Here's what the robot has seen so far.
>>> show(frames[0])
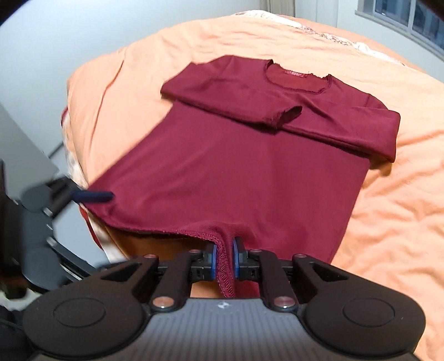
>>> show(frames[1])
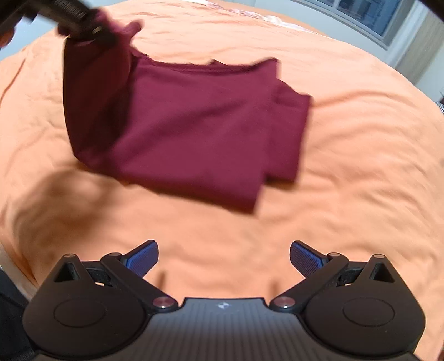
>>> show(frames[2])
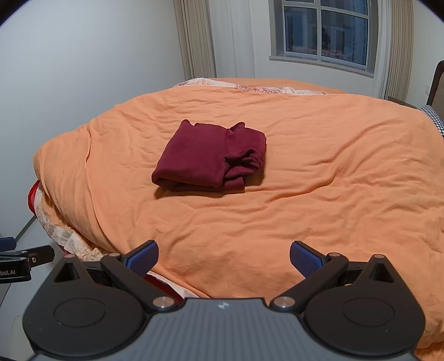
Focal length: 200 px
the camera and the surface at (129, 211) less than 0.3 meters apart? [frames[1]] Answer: Yep.
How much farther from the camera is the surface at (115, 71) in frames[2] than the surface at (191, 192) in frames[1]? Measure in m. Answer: 1.466 meters.
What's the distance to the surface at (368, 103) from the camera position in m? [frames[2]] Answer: 0.643 meters.
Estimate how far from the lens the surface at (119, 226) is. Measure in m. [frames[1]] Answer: 0.201 meters.
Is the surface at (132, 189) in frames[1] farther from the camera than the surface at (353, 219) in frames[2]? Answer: Nope.
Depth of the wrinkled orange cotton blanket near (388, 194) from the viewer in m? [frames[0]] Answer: 0.247 meters.
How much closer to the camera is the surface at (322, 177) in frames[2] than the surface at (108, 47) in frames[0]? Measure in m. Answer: 0.791 meters.
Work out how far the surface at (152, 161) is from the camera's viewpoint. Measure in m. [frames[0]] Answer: 0.335 meters.
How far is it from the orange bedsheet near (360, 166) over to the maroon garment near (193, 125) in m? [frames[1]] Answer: 0.239 meters.
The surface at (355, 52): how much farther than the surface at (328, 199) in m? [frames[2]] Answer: 1.761 meters.
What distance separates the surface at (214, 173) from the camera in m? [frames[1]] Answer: 0.224 meters.
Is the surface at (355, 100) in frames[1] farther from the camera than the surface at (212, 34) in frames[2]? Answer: Nope.
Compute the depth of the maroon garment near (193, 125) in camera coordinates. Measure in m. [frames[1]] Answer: 0.257 meters.
